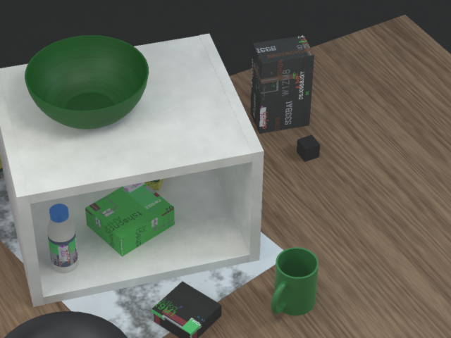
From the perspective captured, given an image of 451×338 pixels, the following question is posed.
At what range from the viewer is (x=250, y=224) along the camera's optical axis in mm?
1988

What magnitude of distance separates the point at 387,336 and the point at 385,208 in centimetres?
28.8

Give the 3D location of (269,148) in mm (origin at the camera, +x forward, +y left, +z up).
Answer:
(2260, -81, 37)

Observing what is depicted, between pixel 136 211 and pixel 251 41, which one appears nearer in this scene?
pixel 136 211

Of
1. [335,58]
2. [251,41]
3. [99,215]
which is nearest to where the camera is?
[99,215]

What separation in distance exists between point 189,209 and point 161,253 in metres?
0.113

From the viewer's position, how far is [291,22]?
394.5 cm

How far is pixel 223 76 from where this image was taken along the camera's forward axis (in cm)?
202.1

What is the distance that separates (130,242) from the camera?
2.025m

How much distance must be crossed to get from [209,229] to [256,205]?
0.147 meters

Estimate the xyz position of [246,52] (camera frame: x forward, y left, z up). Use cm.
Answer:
(382.8, -6.7, 36.5)

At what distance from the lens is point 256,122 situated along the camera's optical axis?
90.54 inches

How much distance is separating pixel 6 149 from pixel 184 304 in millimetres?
371

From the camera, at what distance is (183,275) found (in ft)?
6.645

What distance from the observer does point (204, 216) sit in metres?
2.102

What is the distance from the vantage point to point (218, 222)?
209.1 cm
